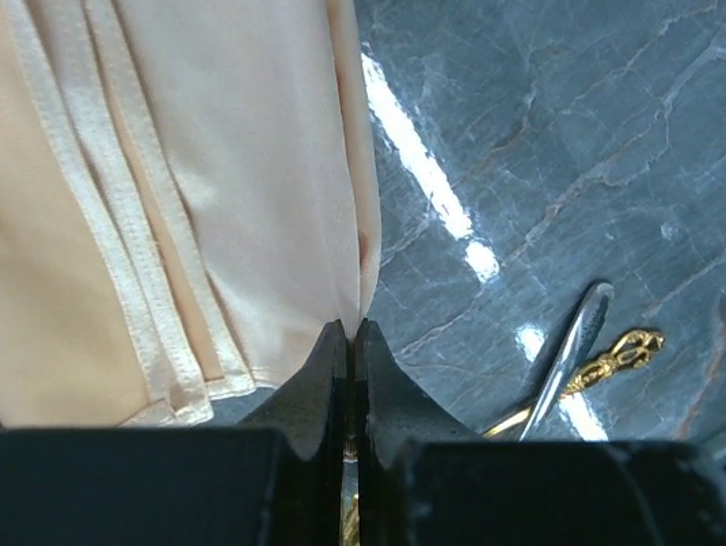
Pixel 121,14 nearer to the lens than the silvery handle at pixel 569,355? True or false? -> True
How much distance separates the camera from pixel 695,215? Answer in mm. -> 216 millimeters
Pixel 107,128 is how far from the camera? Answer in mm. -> 160 millimeters
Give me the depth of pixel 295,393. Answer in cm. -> 9.5 centimeters
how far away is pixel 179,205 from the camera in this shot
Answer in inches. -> 6.8 inches
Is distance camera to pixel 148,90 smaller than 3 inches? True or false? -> False
